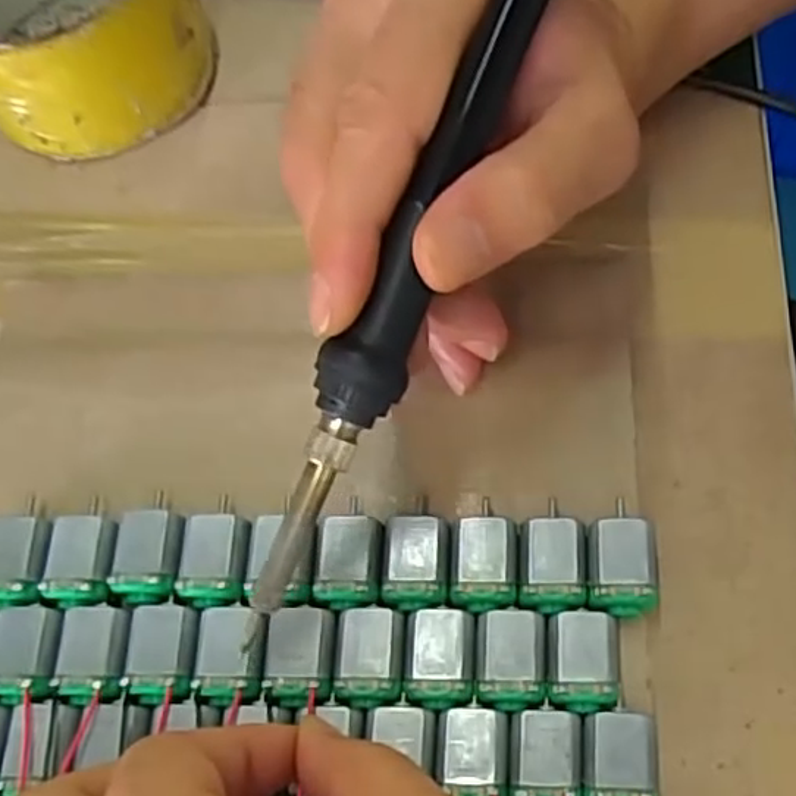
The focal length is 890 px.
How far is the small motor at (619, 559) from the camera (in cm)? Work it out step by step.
Opposite edges: (621, 512), (624, 618)
Actual size ≈ 3.0 cm
Apparent size = √((624 − 621)² + (618 − 512)²) = 106 px
Distance = focal length × actual size / apparent size = 890 × 3.0 / 106 = 25.2 cm
